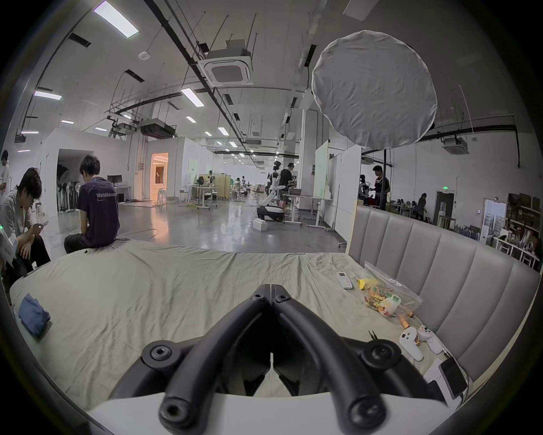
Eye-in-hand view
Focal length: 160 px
distance between point (375,100) and point (161,117) (metres): 7.84
camera depth of point (393,164) (metres): 6.28
point (253,314) to point (393,164) dist (metres): 9.13
which farther point (161,117) vs point (375,100): point (161,117)
farther from viewpoint point (157,251) vs point (253,314): point (157,251)
point (330,193) or point (234,238) farther away: point (330,193)
